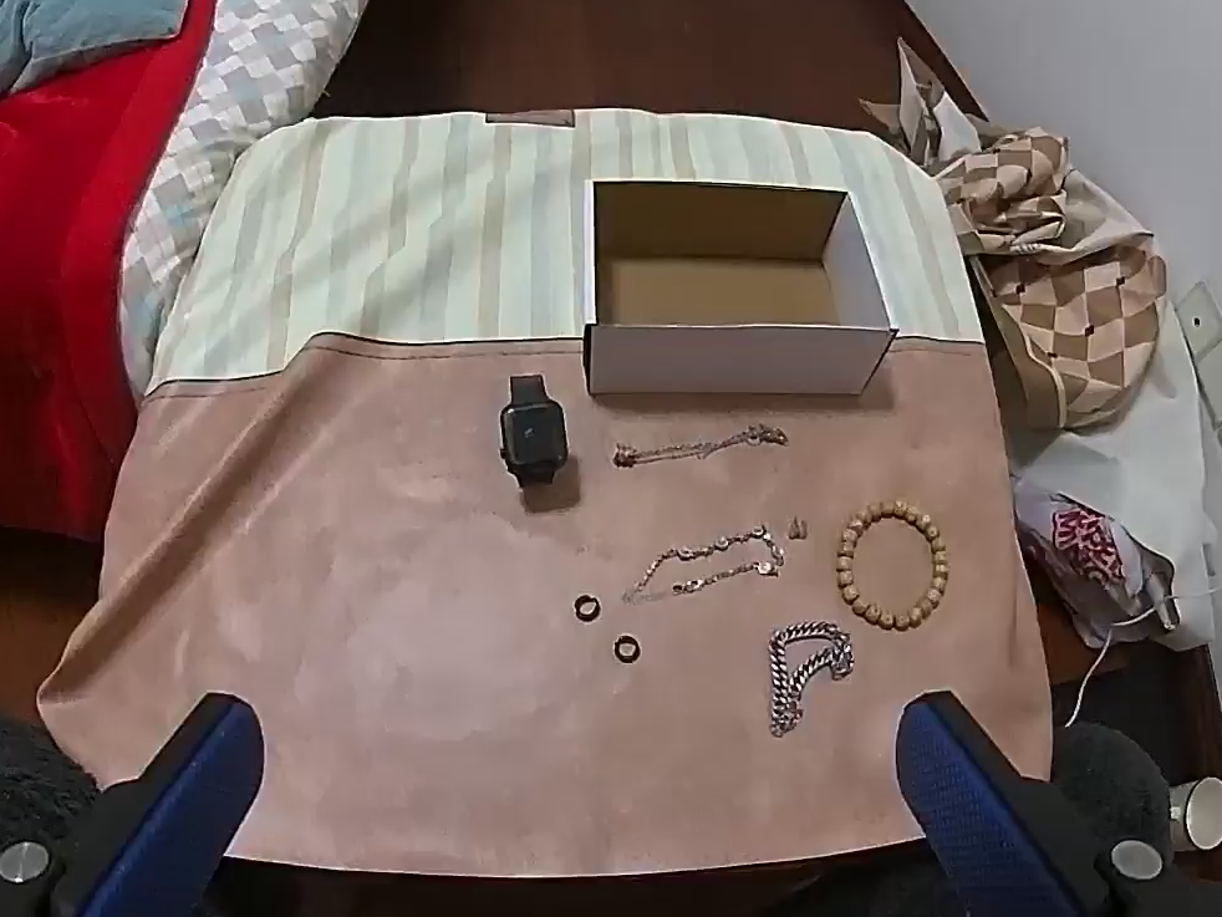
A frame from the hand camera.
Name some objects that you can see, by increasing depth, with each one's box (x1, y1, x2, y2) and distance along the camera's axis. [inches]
silver chain bracelet: [769, 621, 854, 738], 15.2 in
black smartwatch: [500, 376, 569, 486], 15.9 in
open cardboard box: [585, 179, 895, 396], 20.0 in
checkered fabric bag: [936, 129, 1167, 431], 31.5 in

